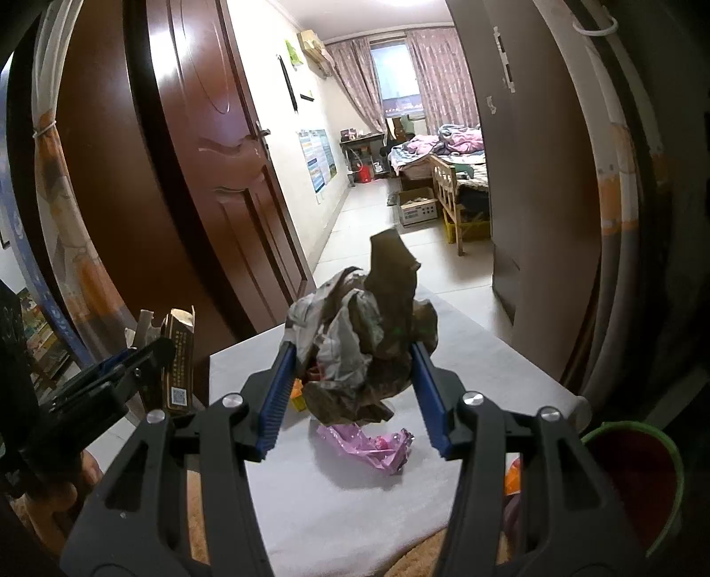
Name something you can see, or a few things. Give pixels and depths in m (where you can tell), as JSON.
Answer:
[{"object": "orange scrap", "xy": [513, 477]}, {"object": "wall poster", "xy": [317, 158], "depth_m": 2.424}, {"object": "bench", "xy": [333, 511], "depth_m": 0.247}, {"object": "green-rimmed bucket", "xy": [639, 471]}]

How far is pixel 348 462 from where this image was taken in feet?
1.013

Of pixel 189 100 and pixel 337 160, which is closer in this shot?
pixel 189 100

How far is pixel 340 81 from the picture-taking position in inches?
130.69

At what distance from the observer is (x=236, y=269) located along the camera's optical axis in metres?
0.718

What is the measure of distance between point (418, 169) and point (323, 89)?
2483 mm

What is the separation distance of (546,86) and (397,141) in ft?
12.883

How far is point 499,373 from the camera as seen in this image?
0.364 metres

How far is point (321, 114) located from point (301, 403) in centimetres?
329.7

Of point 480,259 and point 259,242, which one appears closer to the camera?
point 259,242

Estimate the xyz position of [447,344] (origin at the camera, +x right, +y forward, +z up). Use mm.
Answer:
(169, 453, -117)

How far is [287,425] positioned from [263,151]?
1137mm

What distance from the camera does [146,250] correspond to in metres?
0.439

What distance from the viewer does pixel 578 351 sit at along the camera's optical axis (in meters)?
0.313

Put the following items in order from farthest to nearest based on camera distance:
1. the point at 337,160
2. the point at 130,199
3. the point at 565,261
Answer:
the point at 337,160, the point at 130,199, the point at 565,261

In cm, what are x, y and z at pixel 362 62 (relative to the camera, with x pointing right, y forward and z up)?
(15.8, 311.7, 322.8)

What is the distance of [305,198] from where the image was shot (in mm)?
1921

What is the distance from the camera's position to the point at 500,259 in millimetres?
1036
